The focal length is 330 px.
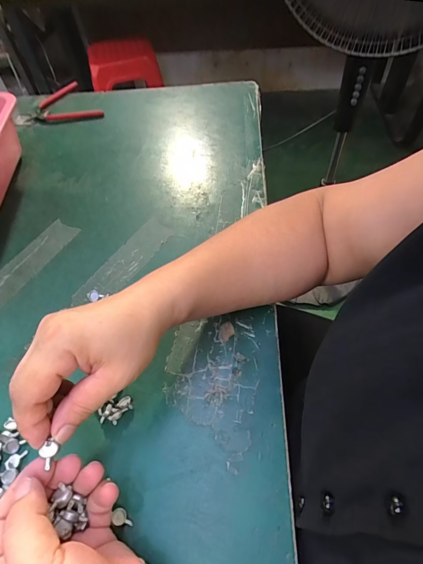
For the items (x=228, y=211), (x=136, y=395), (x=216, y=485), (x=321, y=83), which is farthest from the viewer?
(x=321, y=83)

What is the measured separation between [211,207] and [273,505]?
31.6cm

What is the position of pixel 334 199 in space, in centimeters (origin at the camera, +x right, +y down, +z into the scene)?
(11.4, -7.7, 30.2)

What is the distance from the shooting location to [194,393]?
0.933 feet

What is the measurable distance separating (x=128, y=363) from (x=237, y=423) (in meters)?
0.11

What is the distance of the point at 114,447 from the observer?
0.868 feet

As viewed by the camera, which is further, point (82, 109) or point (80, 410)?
point (82, 109)

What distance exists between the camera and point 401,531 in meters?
0.15

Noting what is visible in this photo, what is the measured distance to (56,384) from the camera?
192 mm

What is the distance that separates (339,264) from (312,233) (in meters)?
0.04

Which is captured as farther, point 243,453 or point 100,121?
point 100,121

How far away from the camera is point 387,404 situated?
188 mm

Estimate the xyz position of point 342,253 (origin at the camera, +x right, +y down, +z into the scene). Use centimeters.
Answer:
(12.0, -2.6, 30.0)

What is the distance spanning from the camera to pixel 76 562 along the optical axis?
0.516 feet

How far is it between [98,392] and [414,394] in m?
0.19

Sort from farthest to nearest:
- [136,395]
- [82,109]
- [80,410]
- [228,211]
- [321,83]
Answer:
1. [321,83]
2. [82,109]
3. [228,211]
4. [136,395]
5. [80,410]

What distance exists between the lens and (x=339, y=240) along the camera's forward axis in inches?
11.63

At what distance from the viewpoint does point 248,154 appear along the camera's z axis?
467 millimetres

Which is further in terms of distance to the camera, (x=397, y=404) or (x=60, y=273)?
(x=60, y=273)

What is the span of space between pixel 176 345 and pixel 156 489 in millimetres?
117

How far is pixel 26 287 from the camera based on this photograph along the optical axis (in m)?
0.36

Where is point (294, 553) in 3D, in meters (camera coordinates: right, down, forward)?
(0.056, 0.181, 0.217)

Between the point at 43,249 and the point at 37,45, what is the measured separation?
1.43 metres
